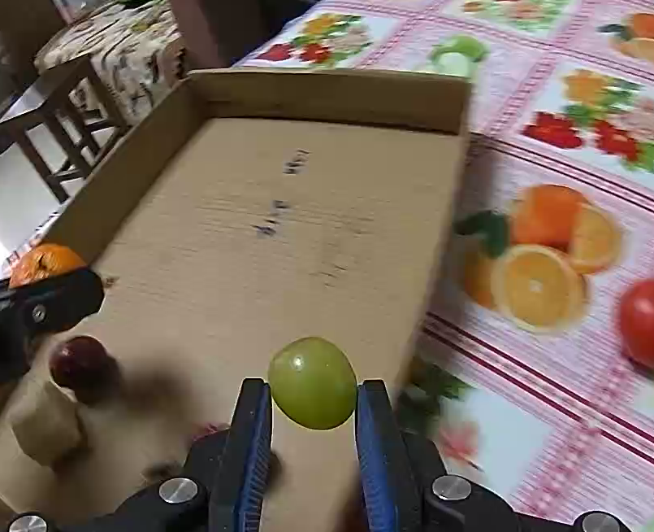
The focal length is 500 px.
As seen in the photo, which lies farther from the camera: the surface at (127, 85) or the surface at (332, 76)? The surface at (127, 85)
How far is the surface at (627, 244) located from the surface at (149, 499)? (Unit: mm) Roughly 231 mm
Work out how far the surface at (599, 351) is from the camera's viewpoint. (Unit: mm) Roughly 186 mm
